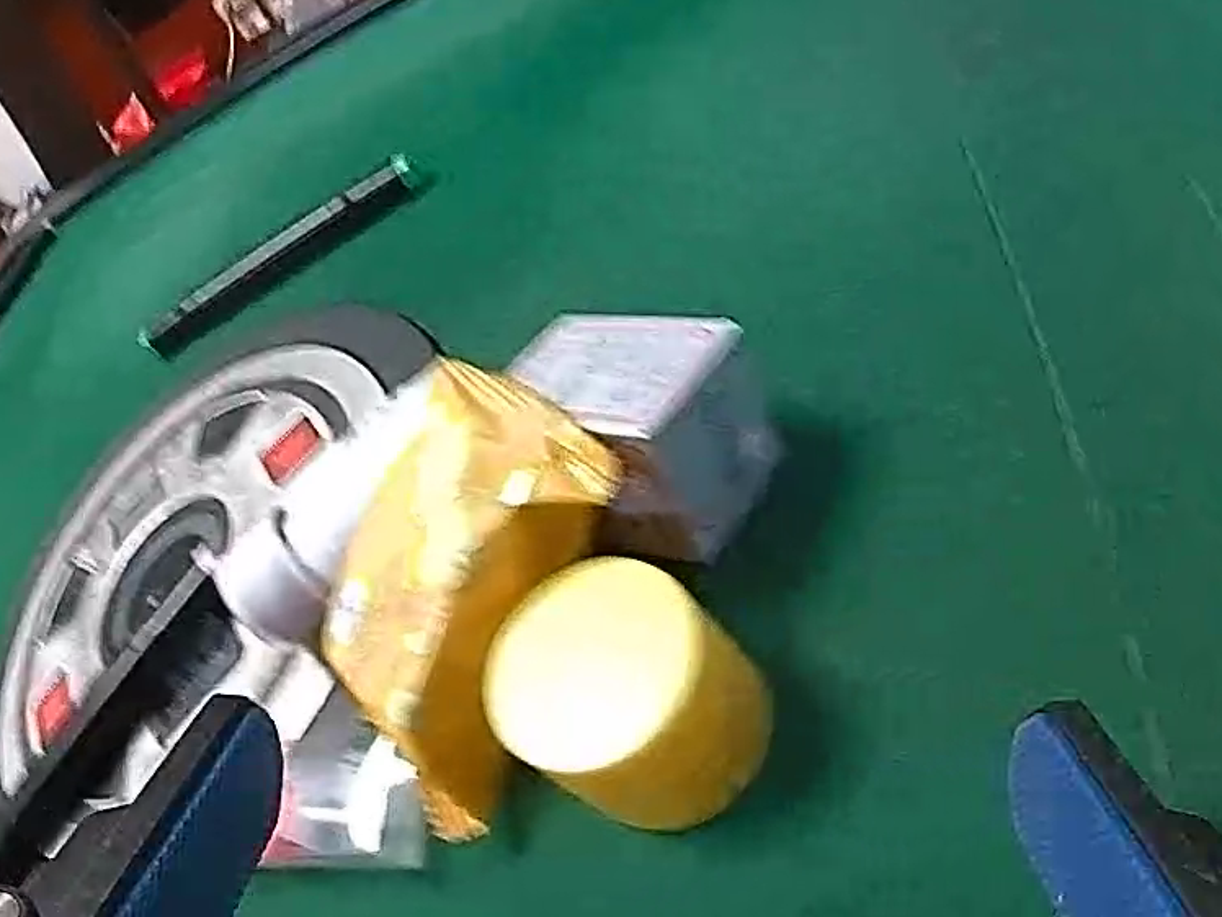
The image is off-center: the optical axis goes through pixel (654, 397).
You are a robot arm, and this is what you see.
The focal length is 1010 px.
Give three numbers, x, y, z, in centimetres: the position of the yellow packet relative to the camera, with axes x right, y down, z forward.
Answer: -3.4, 2.4, 18.3
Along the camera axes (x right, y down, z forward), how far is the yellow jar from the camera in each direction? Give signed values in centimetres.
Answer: -0.3, 4.2, 16.0
